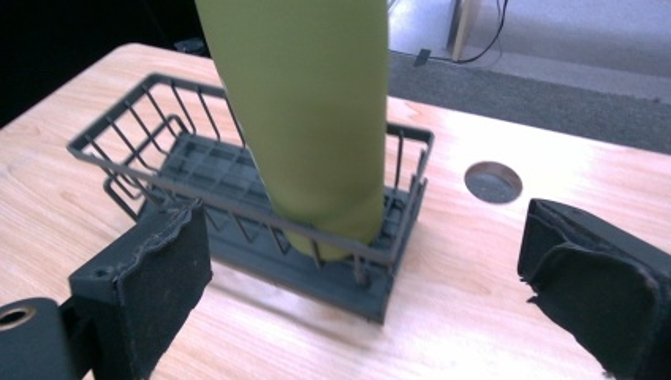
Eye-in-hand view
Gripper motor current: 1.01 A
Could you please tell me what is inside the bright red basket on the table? The basket is actually dark grey; it holds a tall cylindrical object.
nearer the camera? the spot at pixel (527, 262) or the spot at pixel (90, 212) spot at pixel (527, 262)
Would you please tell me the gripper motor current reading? It is 1.01 A.
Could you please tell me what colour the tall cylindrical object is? Olive green.
Of the spot at pixel (301, 257) and the bottle at (309, 119), is the latter farther from the camera? No.
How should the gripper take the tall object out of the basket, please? Grip its sides gently and lift straight up.
